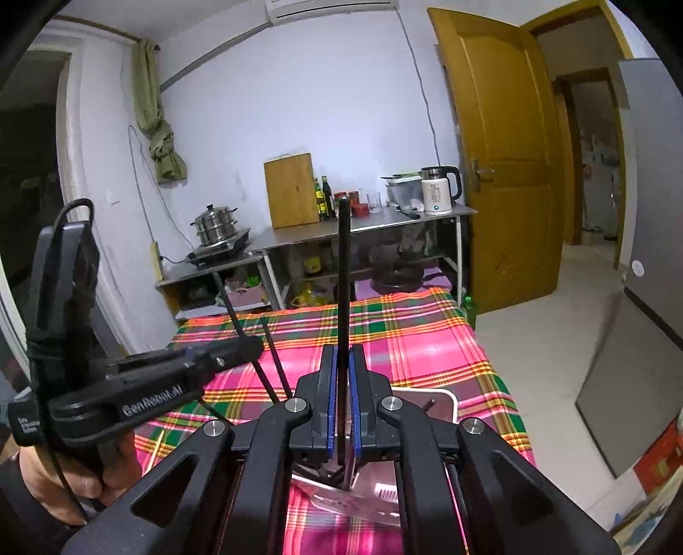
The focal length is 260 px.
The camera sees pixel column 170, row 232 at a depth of 1.45 m.
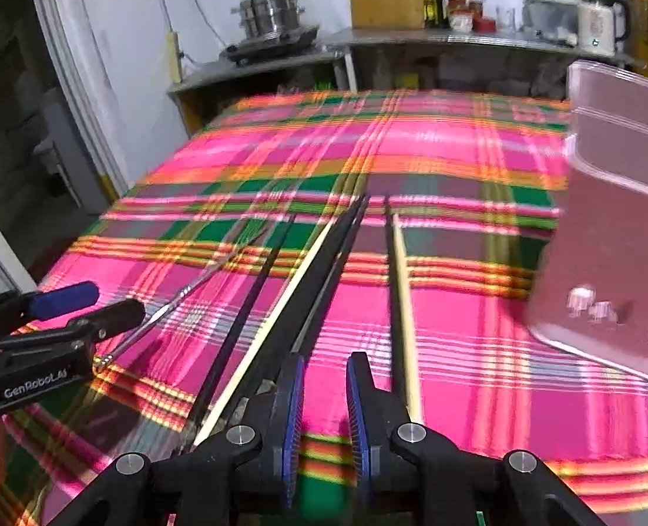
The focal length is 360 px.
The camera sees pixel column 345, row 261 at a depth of 0.26 m.
